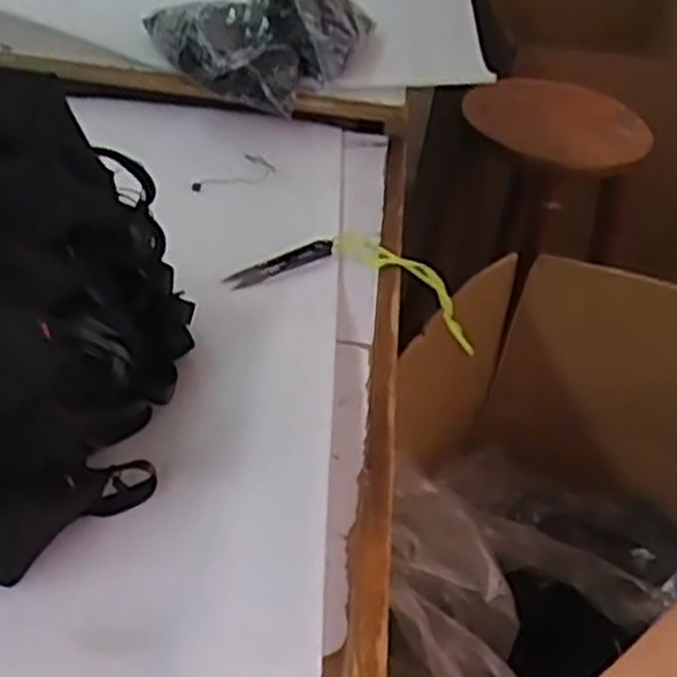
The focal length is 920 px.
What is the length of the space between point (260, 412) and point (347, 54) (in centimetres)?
44.6

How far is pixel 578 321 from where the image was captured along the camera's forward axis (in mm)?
1108

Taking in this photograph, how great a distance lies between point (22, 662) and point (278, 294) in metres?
0.338

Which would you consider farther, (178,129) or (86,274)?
(178,129)

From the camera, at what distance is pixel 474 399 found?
120.5 centimetres

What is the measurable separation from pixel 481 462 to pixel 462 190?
365 mm

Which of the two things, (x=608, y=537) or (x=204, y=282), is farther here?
(x=608, y=537)

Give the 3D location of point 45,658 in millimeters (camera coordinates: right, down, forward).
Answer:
(-145, 158, 442)

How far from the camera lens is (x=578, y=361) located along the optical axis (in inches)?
45.47

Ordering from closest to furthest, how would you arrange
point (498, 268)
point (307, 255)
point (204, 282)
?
1. point (204, 282)
2. point (307, 255)
3. point (498, 268)

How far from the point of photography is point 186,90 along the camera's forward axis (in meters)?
0.881

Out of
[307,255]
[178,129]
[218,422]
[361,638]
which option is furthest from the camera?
[178,129]

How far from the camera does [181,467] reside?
53.5cm

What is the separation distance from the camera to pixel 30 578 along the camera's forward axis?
0.479m

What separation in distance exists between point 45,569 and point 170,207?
41.2cm

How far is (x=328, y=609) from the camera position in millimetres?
492

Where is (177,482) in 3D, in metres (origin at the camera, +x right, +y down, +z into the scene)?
(-0.094, 0.084, 0.531)

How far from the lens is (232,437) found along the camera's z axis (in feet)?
1.870

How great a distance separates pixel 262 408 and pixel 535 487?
726 mm

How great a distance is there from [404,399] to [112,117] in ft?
1.841

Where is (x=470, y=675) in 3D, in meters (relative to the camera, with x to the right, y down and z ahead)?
(0.093, 0.236, 0.645)

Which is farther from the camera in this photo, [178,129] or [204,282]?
[178,129]

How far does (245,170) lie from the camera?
0.826m
